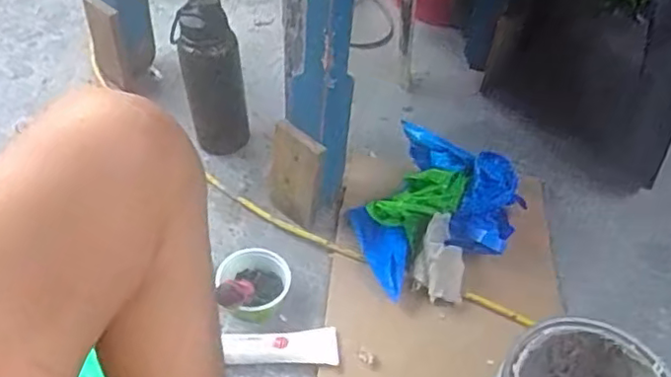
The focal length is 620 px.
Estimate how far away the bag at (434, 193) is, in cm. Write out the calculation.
Edges: (484, 152), (393, 301)
Physical size ≈ 25.2 cm
Size in the image = √((484 − 393)² + (301 − 152)²) = 175 px
Distance = focal length × physical size ÷ size in the image = 620 × 25.2 ÷ 175 = 89.3 cm
